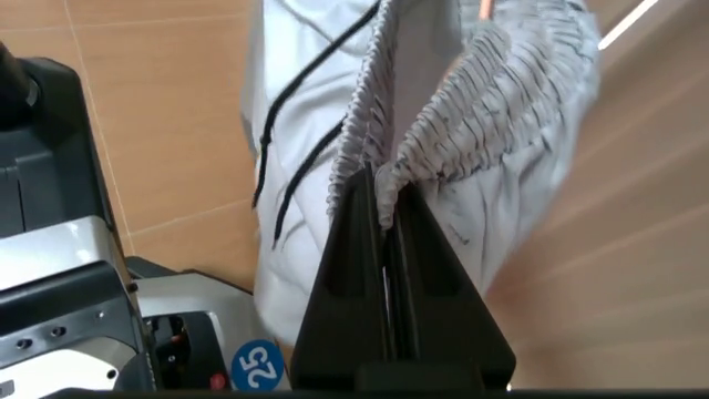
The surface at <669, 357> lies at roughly 59.4 cm from the camera.
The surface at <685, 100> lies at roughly 45.1 cm from the camera.
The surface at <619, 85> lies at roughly 49.9 cm from the camera.
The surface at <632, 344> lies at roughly 64.2 cm from the camera.
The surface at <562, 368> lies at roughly 80.6 cm from the camera.
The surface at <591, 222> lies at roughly 62.1 cm from the camera.
